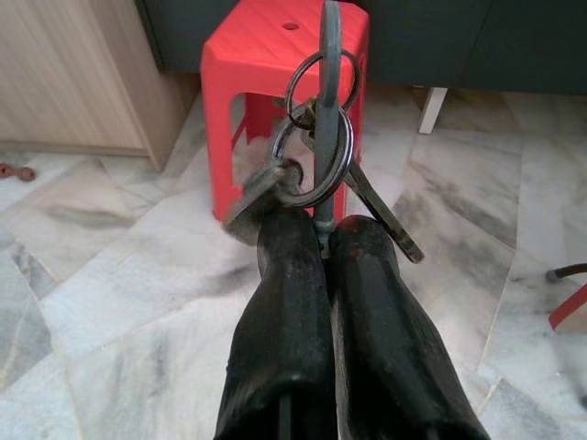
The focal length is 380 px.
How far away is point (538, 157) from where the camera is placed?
1089 millimetres

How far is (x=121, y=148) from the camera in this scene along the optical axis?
976 mm

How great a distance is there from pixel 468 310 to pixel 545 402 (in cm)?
21.0

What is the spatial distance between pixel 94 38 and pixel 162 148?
33.4 cm

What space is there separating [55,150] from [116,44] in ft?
1.326

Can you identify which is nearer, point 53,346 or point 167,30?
point 53,346

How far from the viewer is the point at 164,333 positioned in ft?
2.522

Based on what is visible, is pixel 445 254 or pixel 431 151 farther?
pixel 431 151

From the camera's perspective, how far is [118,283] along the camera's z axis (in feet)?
2.725

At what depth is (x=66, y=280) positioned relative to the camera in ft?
2.735

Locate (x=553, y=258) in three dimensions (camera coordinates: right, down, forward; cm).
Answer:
(62.2, 9.6, 89.1)

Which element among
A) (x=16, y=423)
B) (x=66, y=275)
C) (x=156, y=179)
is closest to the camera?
(x=16, y=423)

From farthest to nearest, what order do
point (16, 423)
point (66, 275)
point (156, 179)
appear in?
point (156, 179) → point (66, 275) → point (16, 423)

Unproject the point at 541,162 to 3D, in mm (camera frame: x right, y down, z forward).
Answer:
(716, -165, 1074)

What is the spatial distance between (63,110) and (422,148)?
95.8 cm

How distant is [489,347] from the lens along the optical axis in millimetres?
766

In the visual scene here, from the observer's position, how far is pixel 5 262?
854mm

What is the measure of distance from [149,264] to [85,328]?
183 millimetres

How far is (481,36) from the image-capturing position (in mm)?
845

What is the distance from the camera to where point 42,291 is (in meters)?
0.815

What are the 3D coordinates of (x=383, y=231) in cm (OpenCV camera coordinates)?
(2.0, 0.3, 8.6)

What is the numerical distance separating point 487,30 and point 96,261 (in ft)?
3.415
